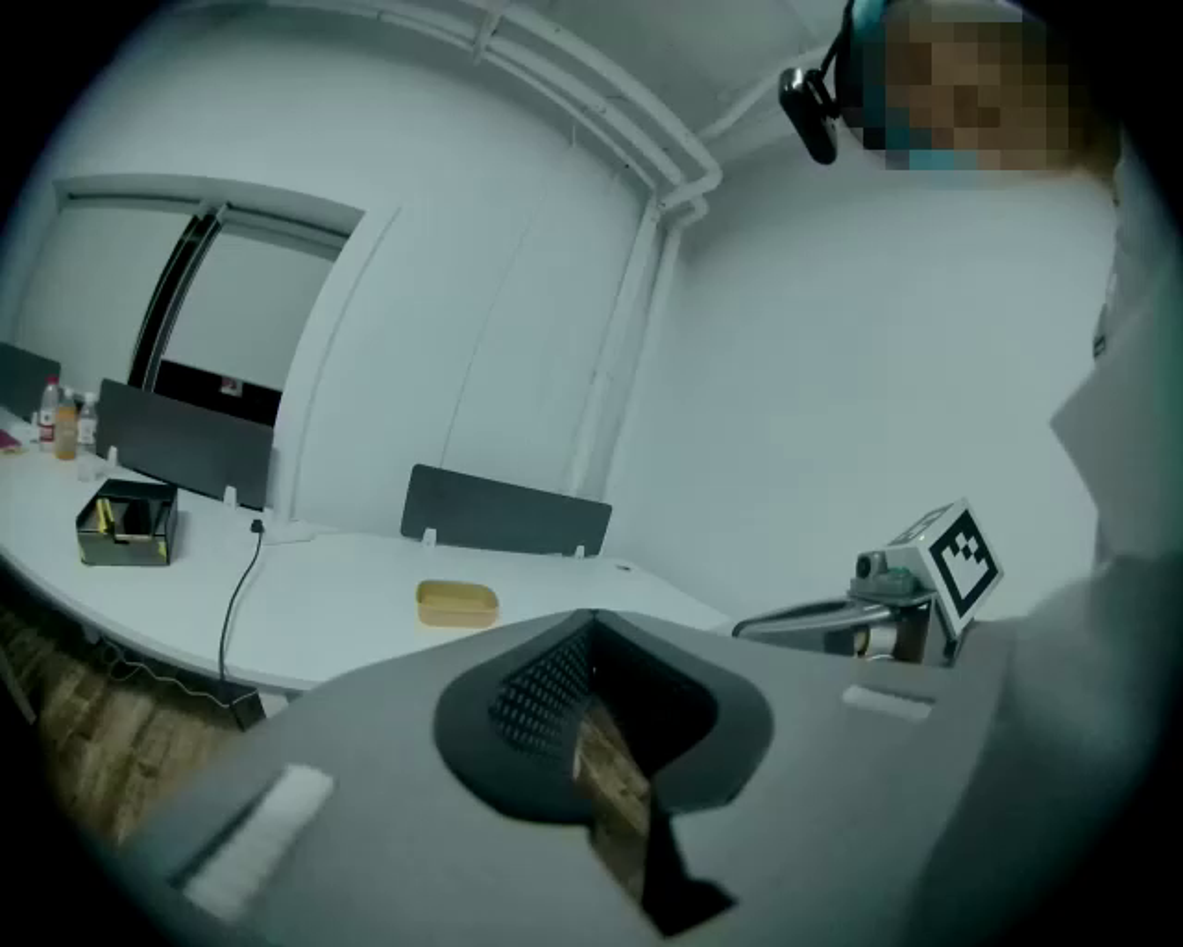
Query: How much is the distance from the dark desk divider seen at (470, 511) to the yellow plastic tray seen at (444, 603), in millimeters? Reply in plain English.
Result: I'd say 377 mm.
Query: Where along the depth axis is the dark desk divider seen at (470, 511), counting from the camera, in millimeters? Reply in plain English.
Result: It's 874 mm away.
